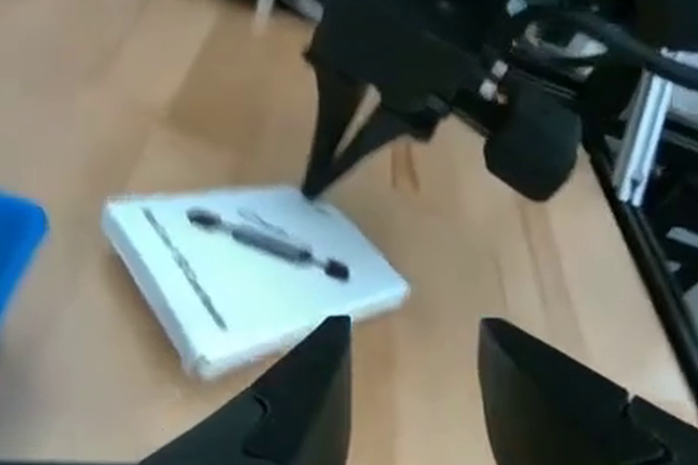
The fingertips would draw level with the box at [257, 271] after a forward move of 13.8 centimeters.
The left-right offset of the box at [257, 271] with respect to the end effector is 4.8 centimeters to the left.
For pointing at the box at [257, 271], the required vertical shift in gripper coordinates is down.
